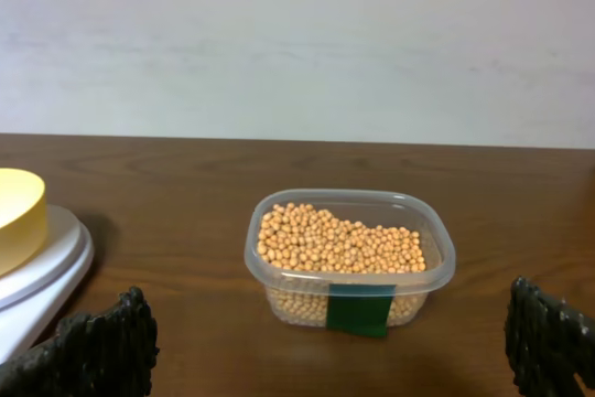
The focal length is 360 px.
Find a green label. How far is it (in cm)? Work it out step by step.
Pixel: (358, 313)
Edge pixels: (328, 305), (388, 312)
Size in pixels = √((388 - 328)² + (312 - 305)²) = 60 px
Physical size ≈ 4.5 cm
Distance = focal length · physical size / size in pixels = 360 · 4.5 / 60 = 27.0 cm
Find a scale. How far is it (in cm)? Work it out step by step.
Pixel: (18, 302)
Edge pixels: (1, 276), (50, 320)
Size in pixels = √((50 - 1)² + (320 - 276)²) = 66 px
Physical size ≈ 5.1 cm
Distance = focal length · physical size / size in pixels = 360 · 5.1 / 66 = 27.8 cm
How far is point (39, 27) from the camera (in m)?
0.507
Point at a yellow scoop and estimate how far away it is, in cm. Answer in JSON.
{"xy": [10, 226], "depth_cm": 25.7}
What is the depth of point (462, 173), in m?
0.545
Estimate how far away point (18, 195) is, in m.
0.311
